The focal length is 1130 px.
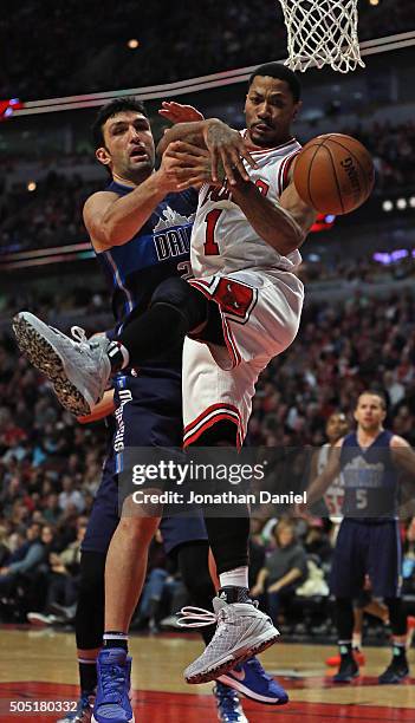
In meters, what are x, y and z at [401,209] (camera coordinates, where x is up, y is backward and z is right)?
(2.69, -20.03, 3.43)

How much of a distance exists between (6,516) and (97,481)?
1.20m

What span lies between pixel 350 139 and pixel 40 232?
11771 mm

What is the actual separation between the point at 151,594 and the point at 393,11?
11.4 meters

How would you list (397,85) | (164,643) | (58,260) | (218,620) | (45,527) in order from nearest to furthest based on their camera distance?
(218,620), (164,643), (45,527), (58,260), (397,85)

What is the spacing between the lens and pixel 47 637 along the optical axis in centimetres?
1028

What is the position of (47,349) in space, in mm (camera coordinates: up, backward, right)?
(40, -3615, -510)

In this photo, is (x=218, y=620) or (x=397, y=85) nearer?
(x=218, y=620)

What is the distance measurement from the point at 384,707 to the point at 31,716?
6.19 ft

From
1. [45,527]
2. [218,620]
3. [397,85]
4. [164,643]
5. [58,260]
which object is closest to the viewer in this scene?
[218,620]

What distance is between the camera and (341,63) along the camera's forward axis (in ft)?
17.2

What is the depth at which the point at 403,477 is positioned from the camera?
766cm

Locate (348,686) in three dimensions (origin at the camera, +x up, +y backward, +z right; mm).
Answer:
(-1946, -6758, 840)

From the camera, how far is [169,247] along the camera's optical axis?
15.0ft

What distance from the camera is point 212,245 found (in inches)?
165

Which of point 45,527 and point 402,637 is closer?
point 402,637

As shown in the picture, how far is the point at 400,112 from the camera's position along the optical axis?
2061cm

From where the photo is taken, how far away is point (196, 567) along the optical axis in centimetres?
439

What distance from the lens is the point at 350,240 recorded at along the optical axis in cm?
2186

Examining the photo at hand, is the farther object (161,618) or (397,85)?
(397,85)

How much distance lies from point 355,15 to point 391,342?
1131 cm

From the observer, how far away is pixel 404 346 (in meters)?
16.1

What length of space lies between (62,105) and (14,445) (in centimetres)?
918
